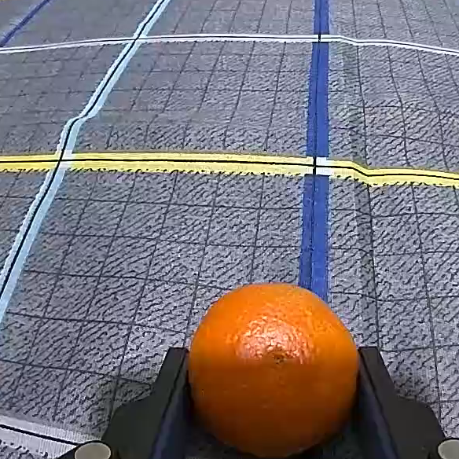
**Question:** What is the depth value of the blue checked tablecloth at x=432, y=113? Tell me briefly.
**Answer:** The camera is separated from the blue checked tablecloth at x=432, y=113 by 19.9 centimeters.

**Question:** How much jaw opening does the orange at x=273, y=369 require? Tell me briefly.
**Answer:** A gripper closing on the orange at x=273, y=369 needs an opening of about 3.7 centimeters.

